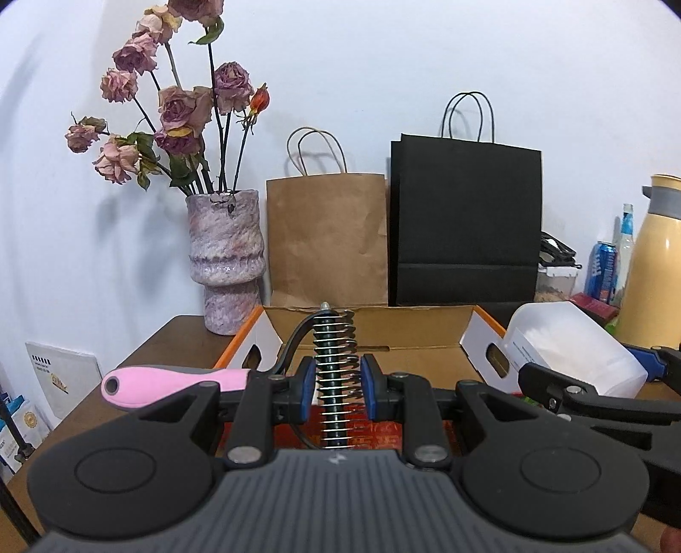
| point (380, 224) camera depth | 50.8 cm |
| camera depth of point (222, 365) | 29.5 cm |
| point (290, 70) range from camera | 48.9 cm |
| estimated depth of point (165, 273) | 60.8 cm |
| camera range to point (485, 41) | 45.0 cm |
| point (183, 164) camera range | 43.6 cm |
